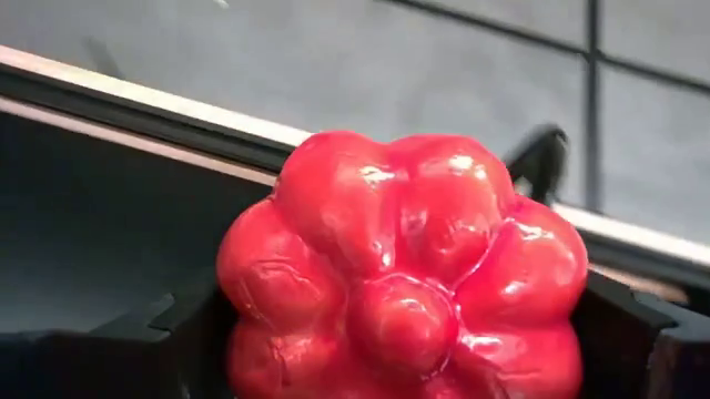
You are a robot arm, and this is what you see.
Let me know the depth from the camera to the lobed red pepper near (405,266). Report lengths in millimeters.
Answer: Depth: 73 mm.
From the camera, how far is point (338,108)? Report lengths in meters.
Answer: Looks like 1.307 m.
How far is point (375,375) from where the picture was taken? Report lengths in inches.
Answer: Roughly 2.7 in from the viewpoint.
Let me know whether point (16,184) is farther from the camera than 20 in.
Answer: No.
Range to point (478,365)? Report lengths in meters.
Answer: Its depth is about 0.069 m.
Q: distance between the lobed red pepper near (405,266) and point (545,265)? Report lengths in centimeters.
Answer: Close to 2.8 cm.
